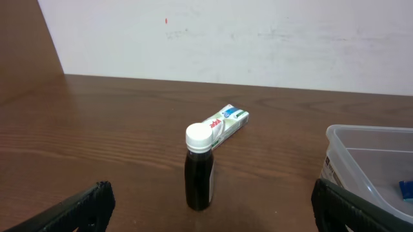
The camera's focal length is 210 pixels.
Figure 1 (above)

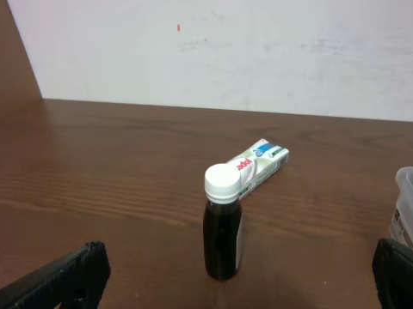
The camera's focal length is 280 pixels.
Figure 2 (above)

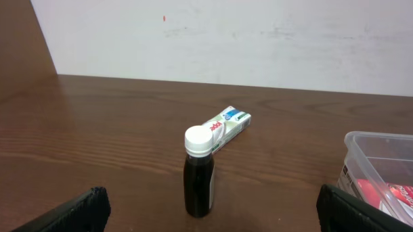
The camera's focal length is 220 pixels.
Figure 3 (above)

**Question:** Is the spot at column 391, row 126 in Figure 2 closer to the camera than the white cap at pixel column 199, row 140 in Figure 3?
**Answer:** no

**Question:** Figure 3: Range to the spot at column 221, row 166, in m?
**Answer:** about 0.345 m

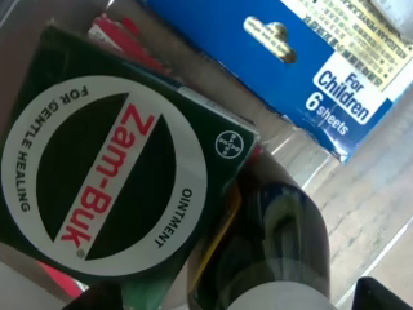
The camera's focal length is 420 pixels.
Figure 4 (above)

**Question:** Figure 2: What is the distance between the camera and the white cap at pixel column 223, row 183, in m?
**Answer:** about 0.226 m

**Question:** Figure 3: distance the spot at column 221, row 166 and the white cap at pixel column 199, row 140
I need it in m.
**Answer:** about 0.134 m

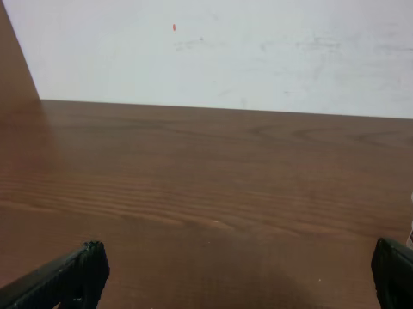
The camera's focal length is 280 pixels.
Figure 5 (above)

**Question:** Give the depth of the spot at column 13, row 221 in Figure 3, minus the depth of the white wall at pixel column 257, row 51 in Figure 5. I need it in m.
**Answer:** -0.287 m

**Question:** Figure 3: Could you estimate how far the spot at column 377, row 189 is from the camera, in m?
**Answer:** about 0.187 m

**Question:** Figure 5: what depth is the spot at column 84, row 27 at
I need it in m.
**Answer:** about 0.598 m

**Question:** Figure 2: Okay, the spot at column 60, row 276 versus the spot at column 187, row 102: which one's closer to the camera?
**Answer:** the spot at column 60, row 276

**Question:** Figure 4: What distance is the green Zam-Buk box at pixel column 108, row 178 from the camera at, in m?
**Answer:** about 0.113 m

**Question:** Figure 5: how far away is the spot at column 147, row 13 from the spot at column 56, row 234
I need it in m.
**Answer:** about 0.433 m

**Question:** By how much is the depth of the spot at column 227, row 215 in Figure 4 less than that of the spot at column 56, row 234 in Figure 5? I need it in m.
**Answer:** 0.219 m

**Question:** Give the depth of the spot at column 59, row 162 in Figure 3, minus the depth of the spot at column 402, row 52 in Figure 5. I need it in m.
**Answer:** -0.139 m

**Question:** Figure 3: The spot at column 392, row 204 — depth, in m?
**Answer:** about 0.173 m

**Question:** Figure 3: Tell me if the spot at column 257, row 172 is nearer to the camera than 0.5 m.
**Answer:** yes

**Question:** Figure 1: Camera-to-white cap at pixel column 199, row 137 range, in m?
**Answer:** about 0.227 m

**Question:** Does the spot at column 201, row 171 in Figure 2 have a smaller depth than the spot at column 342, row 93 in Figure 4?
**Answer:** no

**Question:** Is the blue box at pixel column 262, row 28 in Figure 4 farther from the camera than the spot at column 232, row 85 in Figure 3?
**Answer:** no

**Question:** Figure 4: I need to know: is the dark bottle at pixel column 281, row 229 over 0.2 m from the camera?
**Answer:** no

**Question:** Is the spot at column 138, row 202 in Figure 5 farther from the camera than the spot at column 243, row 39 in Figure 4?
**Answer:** yes

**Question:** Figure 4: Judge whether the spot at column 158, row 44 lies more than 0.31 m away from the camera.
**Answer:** no

